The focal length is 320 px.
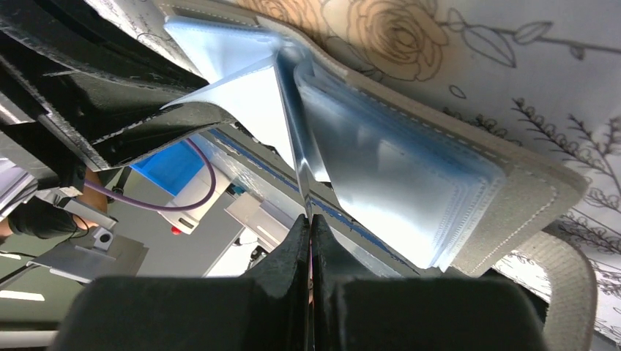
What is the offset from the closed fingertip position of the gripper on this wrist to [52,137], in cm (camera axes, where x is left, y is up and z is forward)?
(12.6, 3.9, 0.2)

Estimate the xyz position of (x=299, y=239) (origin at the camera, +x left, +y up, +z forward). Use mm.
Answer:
(5, -20, 106)

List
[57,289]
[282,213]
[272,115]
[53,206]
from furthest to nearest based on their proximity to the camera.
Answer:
1. [57,289]
2. [53,206]
3. [282,213]
4. [272,115]

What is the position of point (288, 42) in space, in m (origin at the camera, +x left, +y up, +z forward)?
(0.008, 0.045, 0.103)

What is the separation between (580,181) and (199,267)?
241.9 cm

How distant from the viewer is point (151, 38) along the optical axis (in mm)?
212

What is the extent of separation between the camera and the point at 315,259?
0.09 m

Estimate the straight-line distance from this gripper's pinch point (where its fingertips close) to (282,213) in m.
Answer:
0.44

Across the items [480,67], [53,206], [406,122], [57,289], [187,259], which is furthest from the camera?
[57,289]

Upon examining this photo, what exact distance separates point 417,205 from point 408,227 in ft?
0.06

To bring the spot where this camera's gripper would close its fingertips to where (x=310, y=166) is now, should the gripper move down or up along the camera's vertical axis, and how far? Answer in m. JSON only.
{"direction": "up", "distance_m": 0.024}

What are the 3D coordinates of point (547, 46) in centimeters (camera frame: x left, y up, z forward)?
(-4.1, 2.3, 5.5)

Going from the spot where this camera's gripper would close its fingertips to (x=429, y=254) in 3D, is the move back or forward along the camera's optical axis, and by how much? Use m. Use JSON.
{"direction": "back", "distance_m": 0.018}

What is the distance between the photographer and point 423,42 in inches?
2.80

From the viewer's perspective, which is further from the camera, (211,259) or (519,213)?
(211,259)

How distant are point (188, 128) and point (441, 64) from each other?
0.513 feet

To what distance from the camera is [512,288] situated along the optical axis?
0.107 feet

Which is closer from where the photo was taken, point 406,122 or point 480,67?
point 480,67

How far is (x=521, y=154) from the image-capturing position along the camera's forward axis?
74 millimetres

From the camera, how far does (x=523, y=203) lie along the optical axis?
0.08 metres

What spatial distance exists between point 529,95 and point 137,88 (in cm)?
16.3

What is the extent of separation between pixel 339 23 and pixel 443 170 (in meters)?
0.05

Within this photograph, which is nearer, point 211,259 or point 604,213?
point 604,213

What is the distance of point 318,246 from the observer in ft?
0.32

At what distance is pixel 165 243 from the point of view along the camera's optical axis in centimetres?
220.4

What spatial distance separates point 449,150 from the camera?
85mm

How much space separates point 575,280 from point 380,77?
88mm
